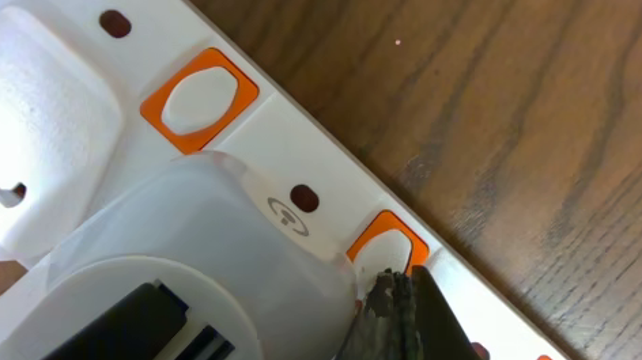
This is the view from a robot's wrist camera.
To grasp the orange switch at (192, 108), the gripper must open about 0.022 m.
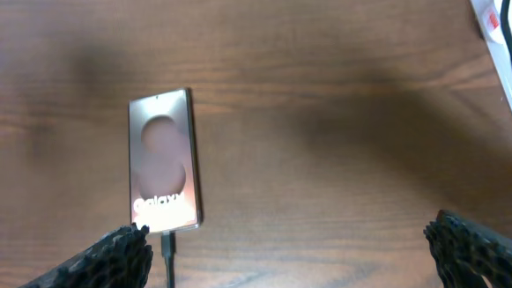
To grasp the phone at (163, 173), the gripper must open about 0.079 m.
